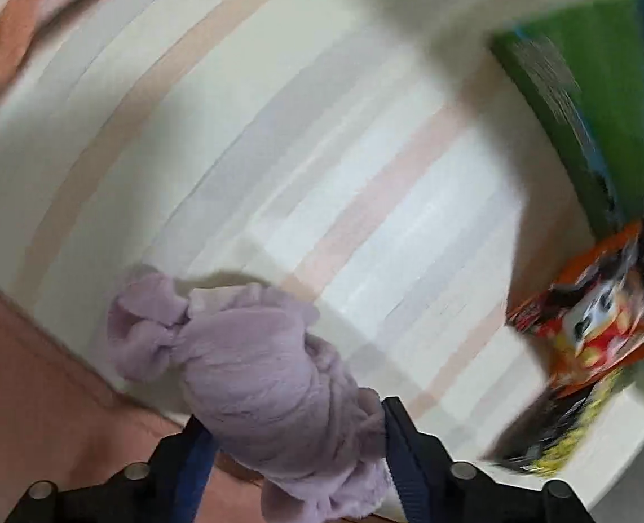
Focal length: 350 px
(1) More than 0.2 m between the camera and the spot at (316, 258)?
Solution: No
(2) I'd like to know the distance between the cream striped cloth at (296, 128) and the knotted lilac fleece cloth at (262, 376). In m, please.
Solution: Roughly 0.07 m
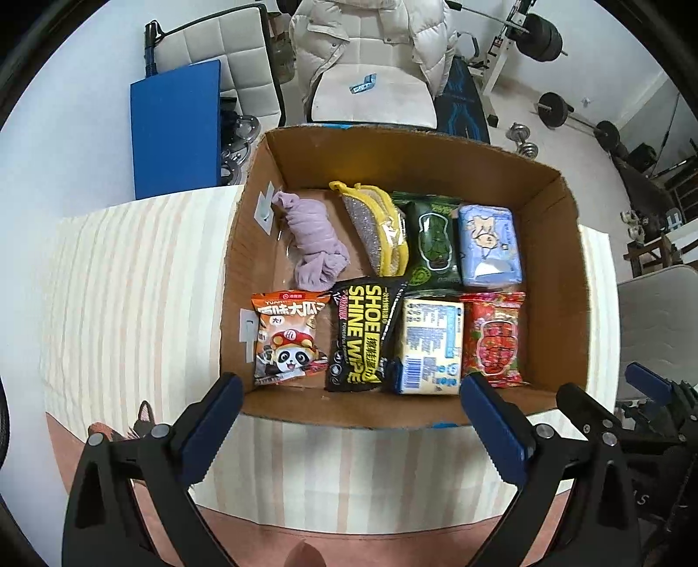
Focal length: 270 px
(3) More than 0.1 m between the camera and the panda snack bag at (289, 338)?
Solution: Yes
(4) I'd like to know the distance between the black shoe shine wipe pack at (364, 336) and the cardboard box at (349, 412). In m, please.
Solution: Roughly 0.08 m
